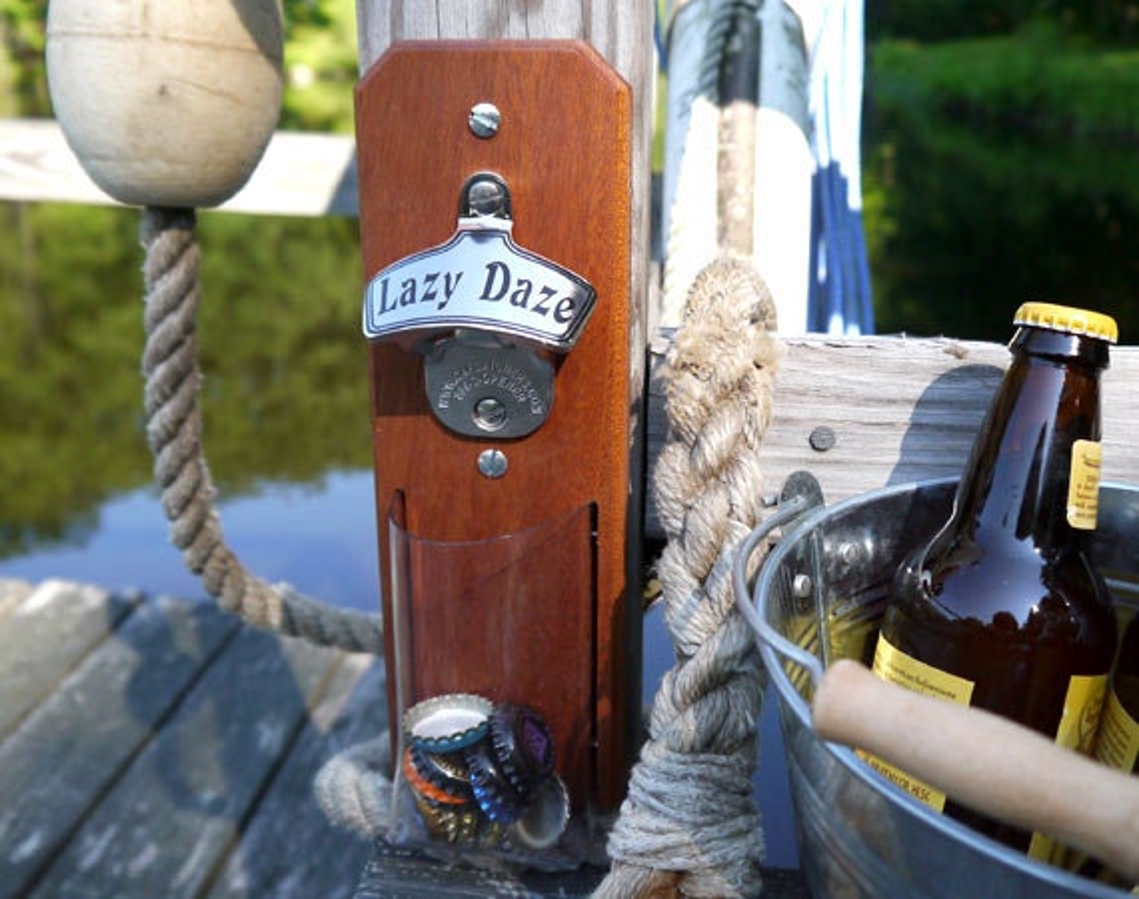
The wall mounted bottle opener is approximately 8.7 cm in width.
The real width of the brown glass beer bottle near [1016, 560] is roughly 5.8 cm.
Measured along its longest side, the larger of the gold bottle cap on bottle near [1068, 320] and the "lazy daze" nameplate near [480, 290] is the "lazy daze" nameplate.
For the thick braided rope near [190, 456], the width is 2.3 cm.
